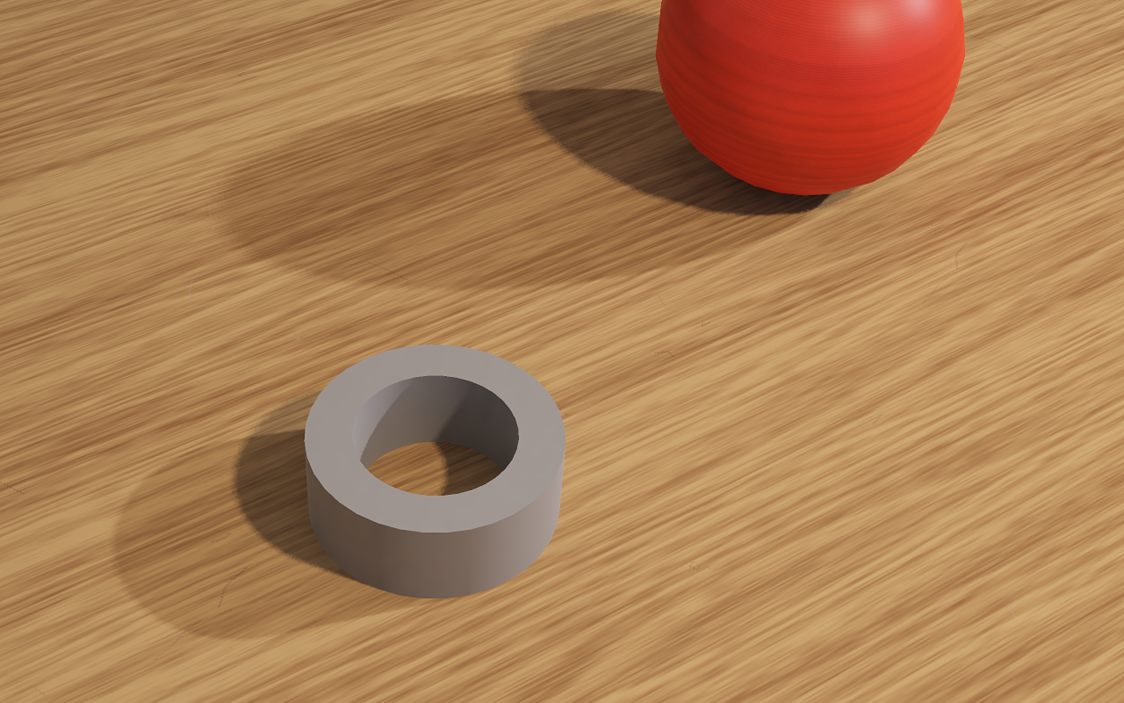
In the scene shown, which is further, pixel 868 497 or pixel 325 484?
pixel 868 497

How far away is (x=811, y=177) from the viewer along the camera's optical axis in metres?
0.407

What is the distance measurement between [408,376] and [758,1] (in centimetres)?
11.6

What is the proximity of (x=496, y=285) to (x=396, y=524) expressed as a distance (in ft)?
0.304

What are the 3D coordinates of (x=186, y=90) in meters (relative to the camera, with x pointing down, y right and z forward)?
(-0.066, -0.095, 0.450)

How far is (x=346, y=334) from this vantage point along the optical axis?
1.272 ft

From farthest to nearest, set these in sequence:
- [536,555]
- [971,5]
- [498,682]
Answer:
[971,5] → [536,555] → [498,682]

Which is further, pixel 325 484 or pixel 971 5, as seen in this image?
pixel 971 5

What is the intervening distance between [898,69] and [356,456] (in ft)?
0.492

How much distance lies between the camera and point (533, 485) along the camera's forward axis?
333 mm

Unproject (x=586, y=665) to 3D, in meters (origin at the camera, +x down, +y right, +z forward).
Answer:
(0.058, 0.004, 0.327)

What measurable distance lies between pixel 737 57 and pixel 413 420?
110 millimetres

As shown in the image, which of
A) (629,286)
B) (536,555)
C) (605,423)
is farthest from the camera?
(629,286)

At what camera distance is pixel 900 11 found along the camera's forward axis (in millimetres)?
390

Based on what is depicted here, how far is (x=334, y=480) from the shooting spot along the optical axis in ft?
1.086

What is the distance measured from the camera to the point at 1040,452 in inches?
14.74

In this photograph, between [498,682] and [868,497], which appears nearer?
[498,682]

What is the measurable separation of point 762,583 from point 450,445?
70 mm

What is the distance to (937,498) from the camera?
36.3 centimetres

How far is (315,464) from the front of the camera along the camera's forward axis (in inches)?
13.13

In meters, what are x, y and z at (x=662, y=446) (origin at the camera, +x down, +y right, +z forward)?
(0.020, 0.021, 0.369)

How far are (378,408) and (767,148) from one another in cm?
11.2

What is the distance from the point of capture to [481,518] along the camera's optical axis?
32.6 cm
